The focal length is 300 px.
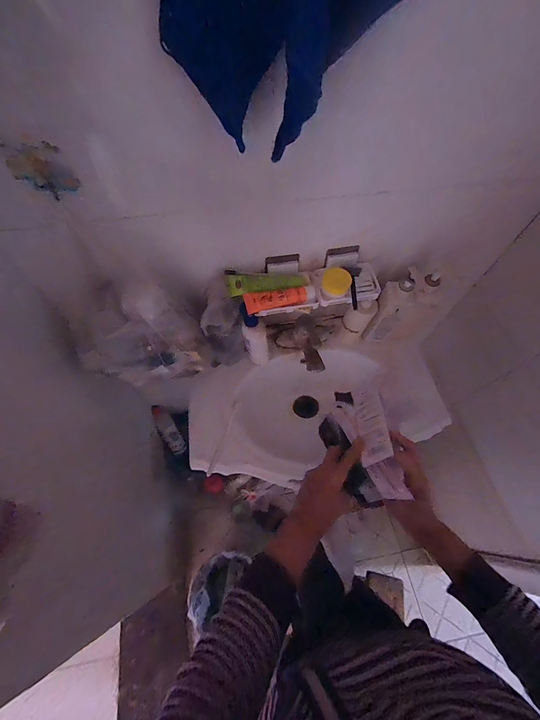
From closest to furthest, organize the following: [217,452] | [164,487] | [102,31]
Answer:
[102,31] → [217,452] → [164,487]

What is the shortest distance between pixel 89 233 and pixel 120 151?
0.402 ft

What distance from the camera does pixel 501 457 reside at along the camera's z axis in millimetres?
792

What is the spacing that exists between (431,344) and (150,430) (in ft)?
3.389

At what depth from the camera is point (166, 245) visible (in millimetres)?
512

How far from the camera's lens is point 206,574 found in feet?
3.304

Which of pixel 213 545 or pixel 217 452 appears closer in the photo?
pixel 217 452

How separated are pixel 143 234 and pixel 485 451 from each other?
0.998 metres

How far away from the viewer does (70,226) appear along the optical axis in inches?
16.86

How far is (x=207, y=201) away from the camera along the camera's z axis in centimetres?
50.5

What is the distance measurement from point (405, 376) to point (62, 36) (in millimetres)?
834

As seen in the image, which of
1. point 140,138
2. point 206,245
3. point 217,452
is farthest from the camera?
point 217,452

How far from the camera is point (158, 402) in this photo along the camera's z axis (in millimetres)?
1141

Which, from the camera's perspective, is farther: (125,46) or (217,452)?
(217,452)

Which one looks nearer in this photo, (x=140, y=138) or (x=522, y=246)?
(x=140, y=138)

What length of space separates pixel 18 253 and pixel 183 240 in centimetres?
25.9

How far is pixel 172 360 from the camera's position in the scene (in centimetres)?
58.3

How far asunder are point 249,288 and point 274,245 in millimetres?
95

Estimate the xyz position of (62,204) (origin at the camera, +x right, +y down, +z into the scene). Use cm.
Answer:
(-28.8, -21.5, 41.1)

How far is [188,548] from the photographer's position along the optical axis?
117.2cm

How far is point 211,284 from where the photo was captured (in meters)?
0.572

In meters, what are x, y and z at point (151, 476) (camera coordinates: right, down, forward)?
(-0.442, 0.431, 1.104)

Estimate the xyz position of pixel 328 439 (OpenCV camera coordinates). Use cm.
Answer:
(10.5, 14.3, 53.6)
